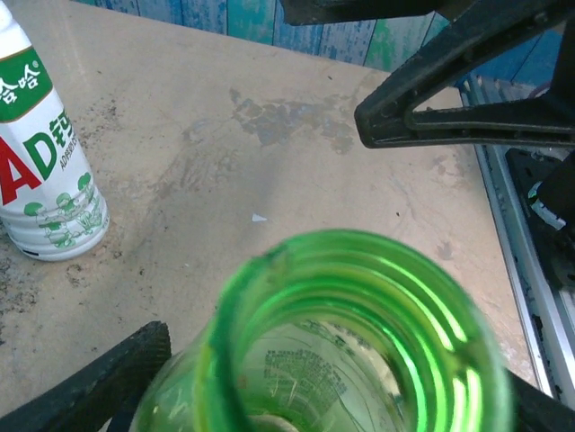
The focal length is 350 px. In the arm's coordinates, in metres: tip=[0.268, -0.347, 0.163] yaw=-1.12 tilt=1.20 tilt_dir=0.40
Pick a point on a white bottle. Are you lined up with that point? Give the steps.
White bottle: at (55, 216)
Where the gripper would land, going straight down: below the picture
Offset right in the picture ≈ -0.146 m
Offset up in the picture ≈ 0.114 m
Picture right, in the arm's axes = (cos(yaw), sin(yaw)) = (cos(-1.12), sin(-1.12)) = (0.436, -0.900)
Picture up, in the arm's axes = (-sin(yaw), cos(yaw)) = (0.900, 0.436)
Move = offset right · picture right + offset up · picture up = -0.146 · (0.436, -0.900) + 0.114 · (0.900, 0.436) = (0.039, 0.181) m
Goal = tip + move = (0.268, -0.347) + (0.039, 0.181) = (0.307, -0.166) m
Distance to move = √(0.039² + 0.181²) = 0.185 m
Lined up (within 0.02 m)? 0.185 ≥ 0.02, so no
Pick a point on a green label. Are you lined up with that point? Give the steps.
Green label: at (24, 80)
Where the gripper would land, going straight down: below the picture
Offset right in the picture ≈ -0.135 m
Offset up in the picture ≈ 0.131 m
Picture right, in the arm's axes = (cos(yaw), sin(yaw)) = (cos(-1.12), sin(-1.12)) = (0.436, -0.900)
Picture up, in the arm's axes = (-sin(yaw), cos(yaw)) = (0.900, 0.436)
Move = offset right · picture right + offset up · picture up = -0.135 · (0.436, -0.900) + 0.131 · (0.900, 0.436) = (0.059, 0.179) m
Goal = tip + move = (0.268, -0.347) + (0.059, 0.179) = (0.327, -0.168) m
Distance to move = √(0.059² + 0.179²) = 0.188 m
Lined up (within 0.02 m)? 0.188 ≥ 0.02, so no
